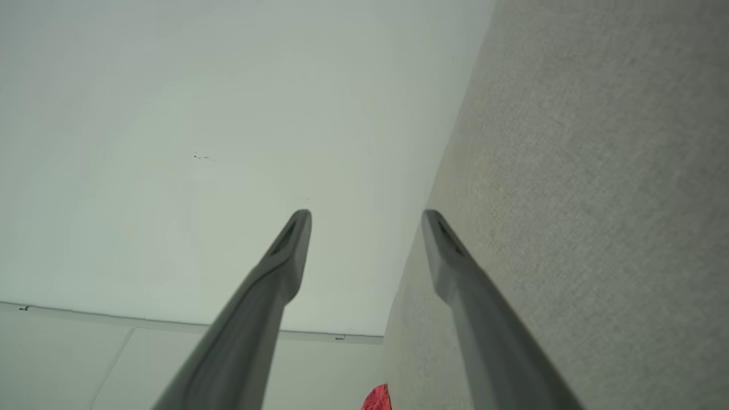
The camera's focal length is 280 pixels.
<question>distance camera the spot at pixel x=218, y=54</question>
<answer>about 54.3 centimetres</answer>
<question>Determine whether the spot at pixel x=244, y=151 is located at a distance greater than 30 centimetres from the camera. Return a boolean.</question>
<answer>true</answer>
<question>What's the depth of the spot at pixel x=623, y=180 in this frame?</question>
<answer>about 13.8 centimetres</answer>
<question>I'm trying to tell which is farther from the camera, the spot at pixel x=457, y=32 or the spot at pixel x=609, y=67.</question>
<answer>the spot at pixel x=457, y=32</answer>
